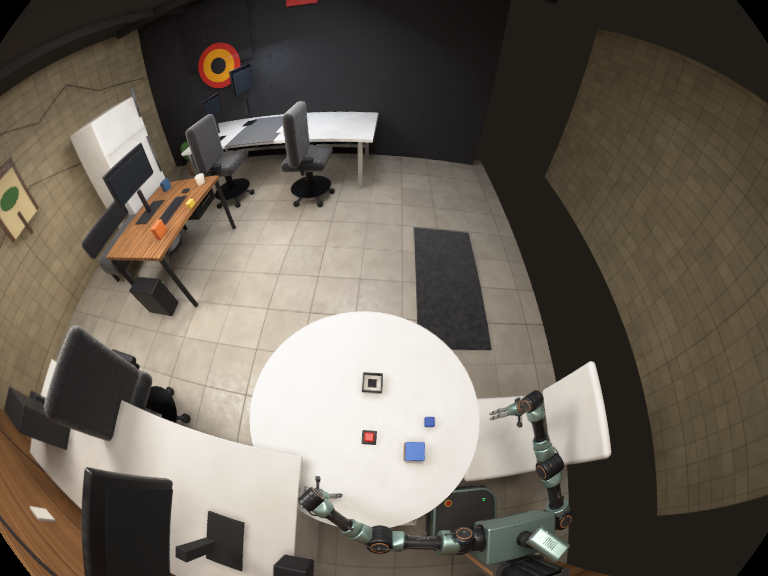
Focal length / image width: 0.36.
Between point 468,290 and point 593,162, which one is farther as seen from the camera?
point 593,162

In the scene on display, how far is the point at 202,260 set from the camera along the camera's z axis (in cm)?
260.3

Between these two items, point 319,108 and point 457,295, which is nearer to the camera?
point 457,295

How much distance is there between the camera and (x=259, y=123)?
10.434 feet

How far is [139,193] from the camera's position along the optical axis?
176.4 centimetres

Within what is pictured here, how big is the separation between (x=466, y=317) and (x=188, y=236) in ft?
11.05

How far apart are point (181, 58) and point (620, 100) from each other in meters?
6.32

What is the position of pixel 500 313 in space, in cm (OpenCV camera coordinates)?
(109.5, 24.0, 241.4)

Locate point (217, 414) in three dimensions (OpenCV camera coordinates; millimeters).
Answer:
(-1300, 988, 1711)

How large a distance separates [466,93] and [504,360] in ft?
11.59

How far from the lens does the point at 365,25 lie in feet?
7.79

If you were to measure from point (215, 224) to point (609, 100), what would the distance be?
5.54 meters

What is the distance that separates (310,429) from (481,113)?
4.32 meters

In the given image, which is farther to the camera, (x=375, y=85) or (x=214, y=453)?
(x=375, y=85)

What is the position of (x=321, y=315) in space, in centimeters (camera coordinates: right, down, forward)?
(-53.7, 23.6, 230.8)

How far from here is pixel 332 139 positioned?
281.3 cm

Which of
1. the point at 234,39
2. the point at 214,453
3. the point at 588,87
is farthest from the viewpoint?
the point at 588,87

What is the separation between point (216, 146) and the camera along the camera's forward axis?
250.5 centimetres

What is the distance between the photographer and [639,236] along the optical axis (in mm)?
2148

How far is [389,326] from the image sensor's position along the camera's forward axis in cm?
143.6

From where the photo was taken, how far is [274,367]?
1257mm

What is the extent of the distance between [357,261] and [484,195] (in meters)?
2.17

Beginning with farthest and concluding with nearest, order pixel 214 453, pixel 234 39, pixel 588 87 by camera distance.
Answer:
pixel 588 87
pixel 234 39
pixel 214 453
